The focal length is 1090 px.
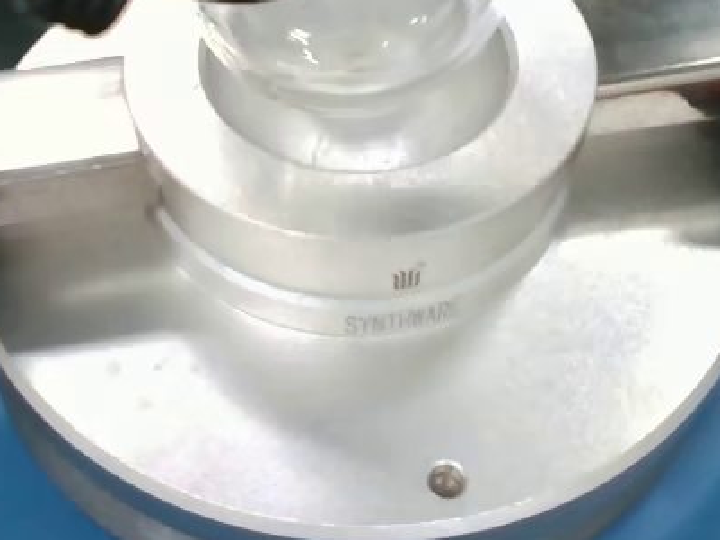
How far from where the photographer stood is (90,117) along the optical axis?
0.177 m

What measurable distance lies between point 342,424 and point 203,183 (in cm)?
4.3

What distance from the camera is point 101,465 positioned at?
0.166 metres

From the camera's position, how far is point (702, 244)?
0.195 m

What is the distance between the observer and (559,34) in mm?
184

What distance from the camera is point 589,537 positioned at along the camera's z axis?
0.194 meters

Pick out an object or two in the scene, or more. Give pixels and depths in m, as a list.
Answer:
- silver block (421, 375): 0.178 m

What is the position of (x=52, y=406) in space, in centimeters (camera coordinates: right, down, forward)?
(-4.8, 2.2, 17.1)

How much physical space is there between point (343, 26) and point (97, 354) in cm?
6.7

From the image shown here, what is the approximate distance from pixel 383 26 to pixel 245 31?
20 mm

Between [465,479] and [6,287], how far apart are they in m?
0.082

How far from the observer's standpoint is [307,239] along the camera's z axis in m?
0.165

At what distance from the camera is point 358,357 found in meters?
0.179

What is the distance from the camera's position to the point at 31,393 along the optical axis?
0.564 ft

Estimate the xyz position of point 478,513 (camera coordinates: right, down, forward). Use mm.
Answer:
(17, 36, 166)
